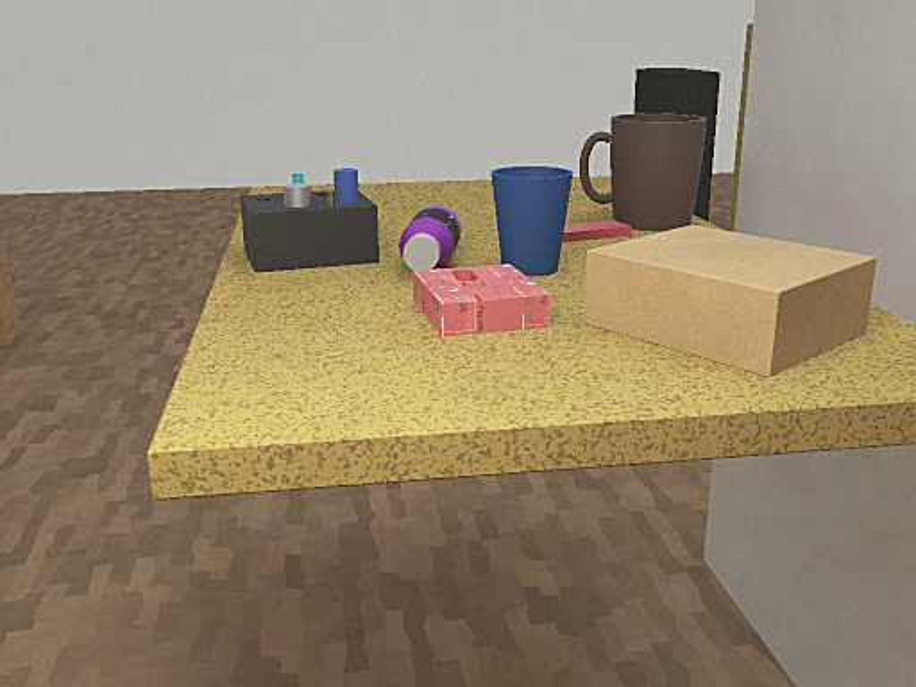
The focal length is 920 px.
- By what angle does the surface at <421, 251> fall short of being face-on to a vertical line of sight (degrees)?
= 90
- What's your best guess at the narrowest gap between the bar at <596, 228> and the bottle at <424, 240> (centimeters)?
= 9.9
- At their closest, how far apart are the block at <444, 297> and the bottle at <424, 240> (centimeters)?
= 4.9
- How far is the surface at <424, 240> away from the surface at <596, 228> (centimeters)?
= 23.5
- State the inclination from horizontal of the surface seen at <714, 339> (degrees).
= 90
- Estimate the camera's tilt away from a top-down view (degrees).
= 71
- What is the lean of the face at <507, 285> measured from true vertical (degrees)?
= 90
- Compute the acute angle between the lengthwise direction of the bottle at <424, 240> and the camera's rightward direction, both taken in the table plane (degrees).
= 84
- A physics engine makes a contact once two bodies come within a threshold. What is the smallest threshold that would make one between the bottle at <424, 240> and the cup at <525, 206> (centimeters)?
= 3.8
